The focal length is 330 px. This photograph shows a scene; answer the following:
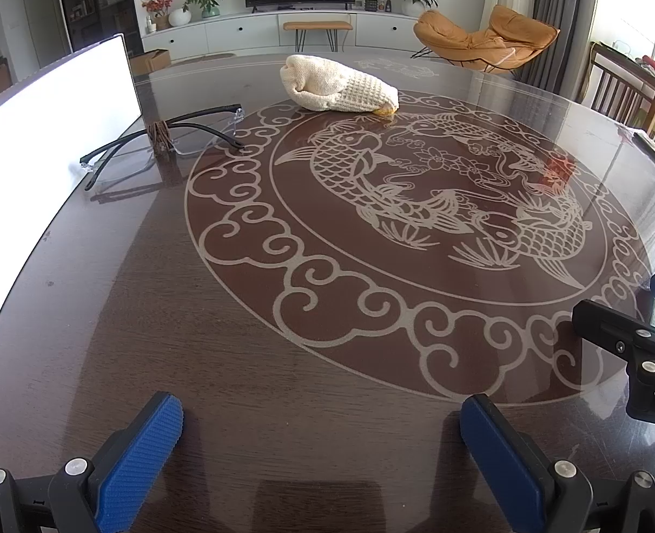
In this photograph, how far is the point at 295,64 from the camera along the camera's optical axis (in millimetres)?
237

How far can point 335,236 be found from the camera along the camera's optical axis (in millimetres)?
167

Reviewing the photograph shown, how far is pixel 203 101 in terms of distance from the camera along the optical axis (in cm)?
30.7

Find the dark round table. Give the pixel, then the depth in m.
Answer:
(273, 359), 0.123 m

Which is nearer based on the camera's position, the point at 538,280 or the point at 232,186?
the point at 538,280

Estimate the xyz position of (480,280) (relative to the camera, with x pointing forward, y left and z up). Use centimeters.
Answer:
(15.1, -7.5, -0.6)

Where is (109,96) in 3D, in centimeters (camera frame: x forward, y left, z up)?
(23.3, 20.0, 16.7)

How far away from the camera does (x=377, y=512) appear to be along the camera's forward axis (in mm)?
86

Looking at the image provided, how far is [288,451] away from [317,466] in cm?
1.1

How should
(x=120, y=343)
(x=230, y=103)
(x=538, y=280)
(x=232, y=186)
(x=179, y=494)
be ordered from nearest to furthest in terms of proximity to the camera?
(x=179, y=494)
(x=120, y=343)
(x=538, y=280)
(x=232, y=186)
(x=230, y=103)

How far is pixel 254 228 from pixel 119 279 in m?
0.077

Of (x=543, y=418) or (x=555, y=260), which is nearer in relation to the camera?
(x=543, y=418)

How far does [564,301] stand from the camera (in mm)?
144

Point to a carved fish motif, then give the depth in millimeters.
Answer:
[435, 186], 201 millimeters

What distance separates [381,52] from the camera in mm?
2256

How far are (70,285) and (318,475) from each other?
0.528ft

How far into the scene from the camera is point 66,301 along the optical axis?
138 millimetres

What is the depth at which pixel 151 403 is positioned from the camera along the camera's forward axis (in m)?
0.089

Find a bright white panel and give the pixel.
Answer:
(13, 153)

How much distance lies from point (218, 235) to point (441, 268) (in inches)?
4.48
